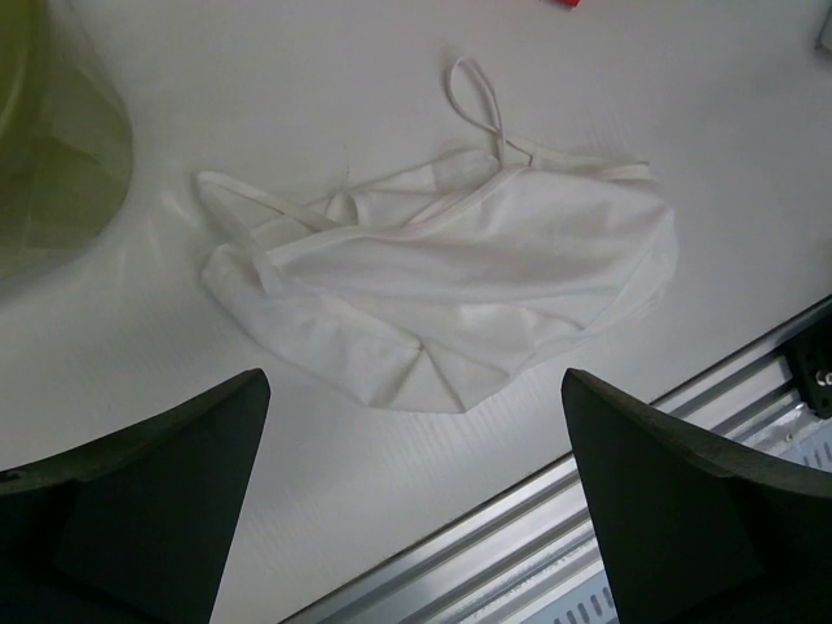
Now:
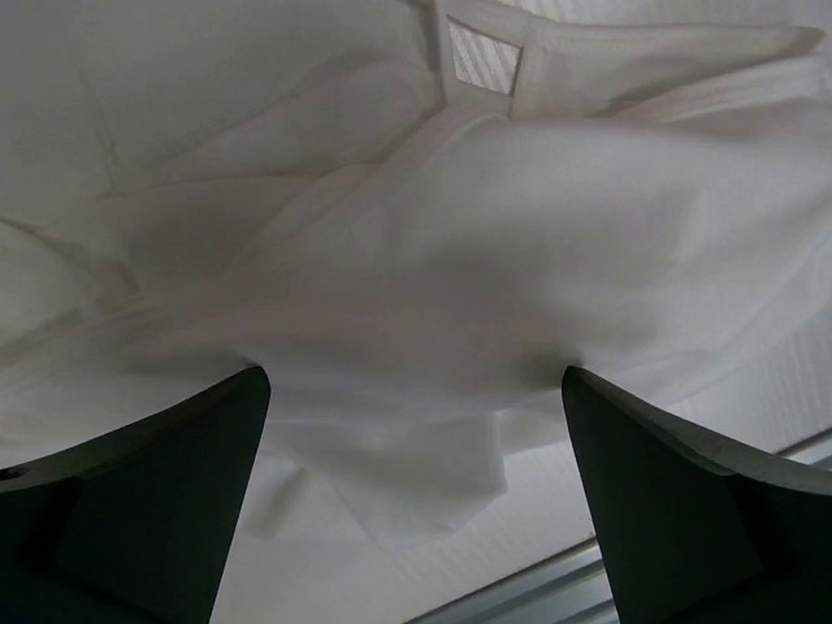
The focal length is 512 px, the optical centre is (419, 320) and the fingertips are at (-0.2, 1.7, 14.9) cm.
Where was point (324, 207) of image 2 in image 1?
[453, 203]
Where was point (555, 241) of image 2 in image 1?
[557, 221]
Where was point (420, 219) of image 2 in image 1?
[499, 207]
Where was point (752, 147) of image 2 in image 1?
[630, 188]
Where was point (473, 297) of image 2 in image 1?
[521, 246]
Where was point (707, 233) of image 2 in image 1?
[616, 219]
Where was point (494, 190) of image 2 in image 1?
[530, 198]
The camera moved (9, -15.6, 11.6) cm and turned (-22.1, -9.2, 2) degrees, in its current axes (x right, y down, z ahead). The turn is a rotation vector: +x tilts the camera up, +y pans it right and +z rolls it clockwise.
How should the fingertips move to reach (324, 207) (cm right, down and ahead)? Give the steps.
In image 1: (453, 203)
Lens distortion: small
With the camera's turn undone = (453, 203) rotated by (22.1, 9.2, -2) degrees = (544, -49)
Shift in y = -49 - 207 = -256 px
Pixels from centre = -49 - 320 = -369 px
Depth = (focal length · move down - pixels from centre · move ahead) / shift = (512 · (-15.6) - (-369) · 11.6) / (-256) = (-7987.2 - (-4280.4)) / (-256) = -3706.8 / (-256) = 14.5 cm
Right of the camera = (x - centre x) · depth / focal length = (324 - 419) · 14.5 / 512 = -2.7 cm
Down from the camera = (y - centre y) · depth / focal length = (207 - 320) · 14.5 / 512 = -3.2 cm
Offset = (right, down, depth) - fingertips = (-2.7, -3.2, 14.5) - (-0.2, 1.7, 14.9) = (-2.5, -4.9, -0.4) cm
Between the fingers? no
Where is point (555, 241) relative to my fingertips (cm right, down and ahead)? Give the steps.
In image 1: (557, 221)
Lens distortion: small
With the camera's turn undone = (557, 221) rotated by (22.1, 9.2, -2) degrees = (677, -37)
Shift in y = -37 - 241 = -278 px
Pixels from centre = -37 - 320 = -357 px
Depth = (focal length · move down - pixels from centre · move ahead) / shift = (512 · (-15.6) - (-357) · 11.6) / (-278) = (-7987.2 - (-4141.2)) / (-278) = -3846 / (-278) = 13.8 cm
Right of the camera = (x - centre x) · depth / focal length = (555 - 419) · 13.8 / 512 = 3.7 cm
Down from the camera = (y - centre y) · depth / focal length = (241 - 320) · 13.8 / 512 = -2.1 cm
Offset = (right, down, depth) - fingertips = (3.7, -2.1, 13.8) - (-0.2, 1.7, 14.9) = (3.9, -3.8, -1.1) cm
Between the fingers? no
